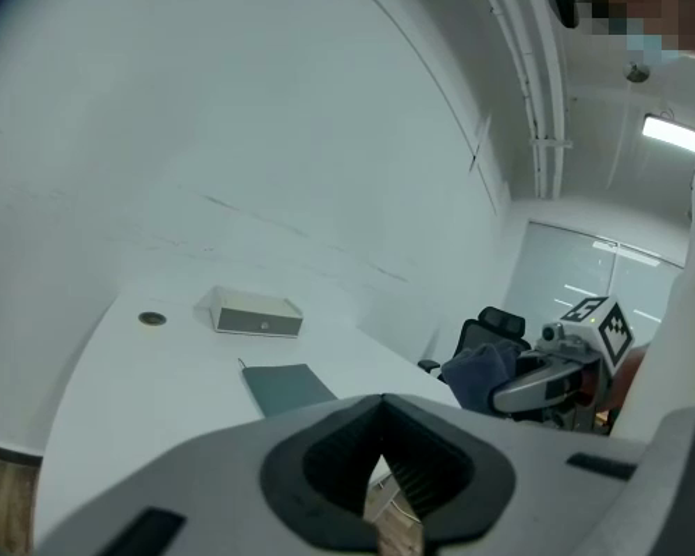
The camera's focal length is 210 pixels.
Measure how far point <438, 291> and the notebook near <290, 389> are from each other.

about 1367mm

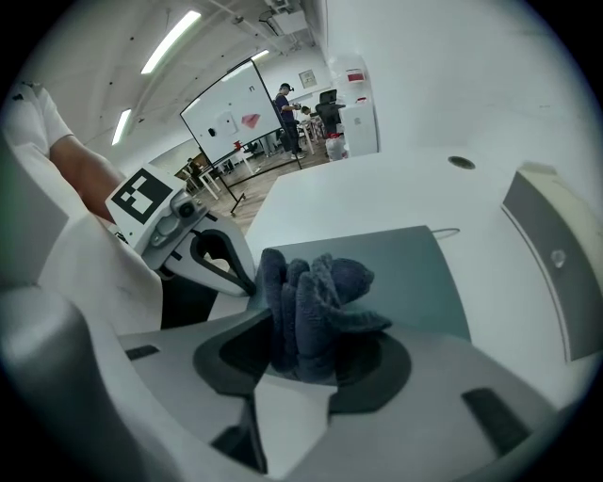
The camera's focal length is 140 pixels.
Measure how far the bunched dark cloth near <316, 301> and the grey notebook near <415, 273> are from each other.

about 108mm

